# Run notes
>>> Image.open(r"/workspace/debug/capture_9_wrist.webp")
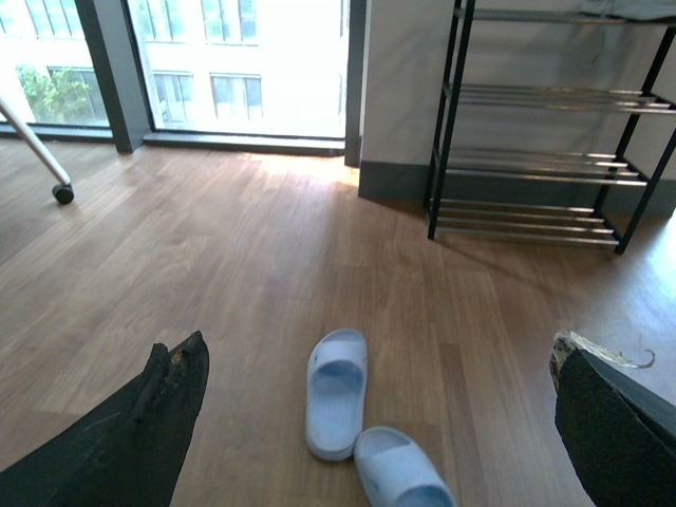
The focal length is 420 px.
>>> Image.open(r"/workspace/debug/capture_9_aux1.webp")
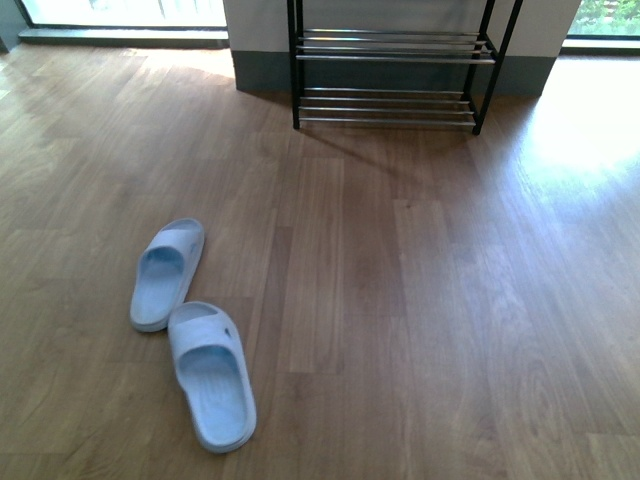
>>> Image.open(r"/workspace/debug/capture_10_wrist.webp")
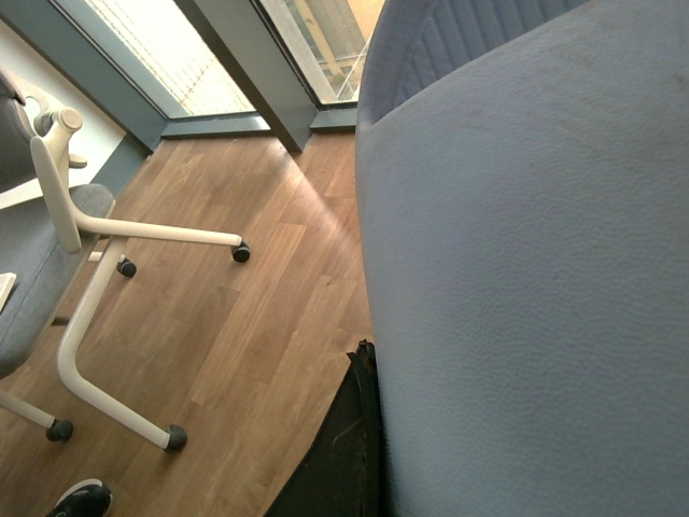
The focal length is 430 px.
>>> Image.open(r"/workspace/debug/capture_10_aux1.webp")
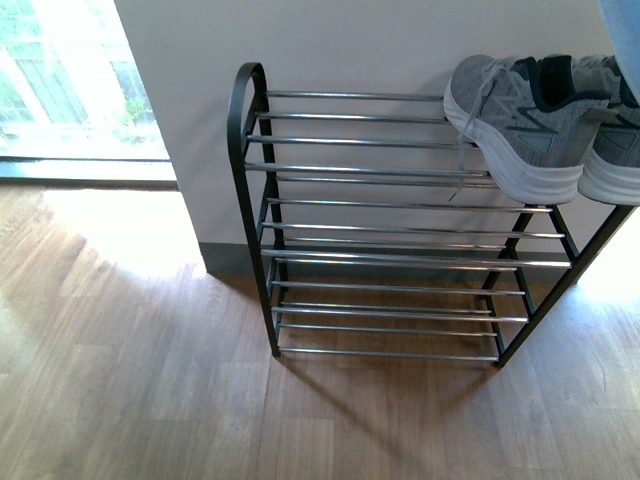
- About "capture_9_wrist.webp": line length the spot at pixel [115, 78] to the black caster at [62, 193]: 0.48m
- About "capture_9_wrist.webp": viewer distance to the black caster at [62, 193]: 1.24m
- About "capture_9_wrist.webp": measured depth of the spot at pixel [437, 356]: 0.76m
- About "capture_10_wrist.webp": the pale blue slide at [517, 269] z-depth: 0.07m
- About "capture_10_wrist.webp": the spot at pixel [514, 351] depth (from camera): 0.07m
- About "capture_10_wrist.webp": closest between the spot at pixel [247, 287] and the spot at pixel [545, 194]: the spot at pixel [545, 194]
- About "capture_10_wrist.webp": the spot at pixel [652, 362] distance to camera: 0.06m
